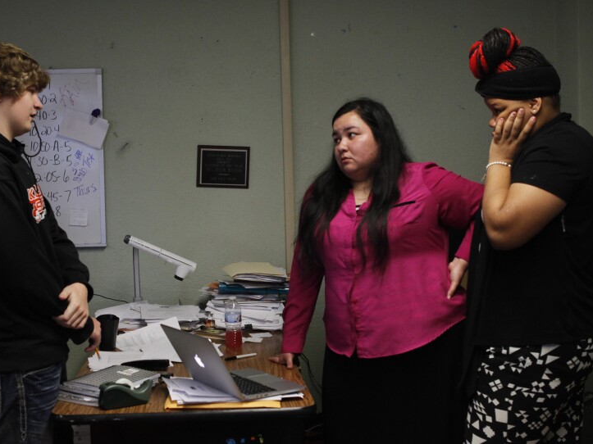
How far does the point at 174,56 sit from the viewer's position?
294 cm

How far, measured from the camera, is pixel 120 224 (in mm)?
2960

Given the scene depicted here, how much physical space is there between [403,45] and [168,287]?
164 cm

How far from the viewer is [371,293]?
187 centimetres

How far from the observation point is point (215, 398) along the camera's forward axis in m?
1.55

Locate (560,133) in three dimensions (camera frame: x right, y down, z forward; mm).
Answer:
(567, -190, 1337)

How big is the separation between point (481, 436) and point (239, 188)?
6.12 feet

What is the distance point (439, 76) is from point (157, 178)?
1.46m

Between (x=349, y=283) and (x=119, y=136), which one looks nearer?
(x=349, y=283)

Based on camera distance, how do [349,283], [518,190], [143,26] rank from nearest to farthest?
1. [518,190]
2. [349,283]
3. [143,26]

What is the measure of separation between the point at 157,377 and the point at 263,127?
5.15ft

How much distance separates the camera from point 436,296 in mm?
1859

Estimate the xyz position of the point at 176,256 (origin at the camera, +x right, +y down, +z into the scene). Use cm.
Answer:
(-50, 15, 258)

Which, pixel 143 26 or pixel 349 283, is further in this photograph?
pixel 143 26

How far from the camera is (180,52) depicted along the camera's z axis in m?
2.94

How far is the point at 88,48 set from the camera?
2.91 meters

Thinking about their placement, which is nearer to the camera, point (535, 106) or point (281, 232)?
point (535, 106)

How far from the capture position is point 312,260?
2.02 meters

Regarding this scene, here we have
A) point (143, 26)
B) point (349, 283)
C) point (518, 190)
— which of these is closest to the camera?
point (518, 190)

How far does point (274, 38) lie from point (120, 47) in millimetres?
736

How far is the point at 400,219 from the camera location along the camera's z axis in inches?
73.9

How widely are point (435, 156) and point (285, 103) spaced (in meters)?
0.78

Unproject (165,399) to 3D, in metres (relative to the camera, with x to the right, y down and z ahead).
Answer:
(-0.34, 0.46, 1.60)
